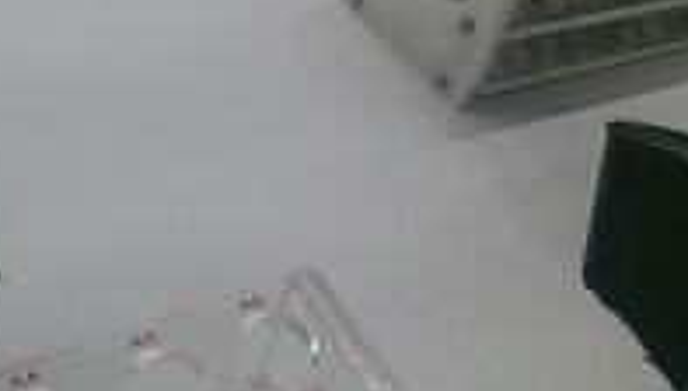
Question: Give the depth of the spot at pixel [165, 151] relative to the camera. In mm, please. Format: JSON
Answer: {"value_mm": 290}

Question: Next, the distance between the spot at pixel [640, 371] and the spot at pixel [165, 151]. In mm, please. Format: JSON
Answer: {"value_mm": 181}

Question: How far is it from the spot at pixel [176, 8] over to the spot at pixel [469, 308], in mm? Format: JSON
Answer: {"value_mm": 203}

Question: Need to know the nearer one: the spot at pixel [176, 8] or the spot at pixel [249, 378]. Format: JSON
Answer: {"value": "spot at pixel [249, 378]"}

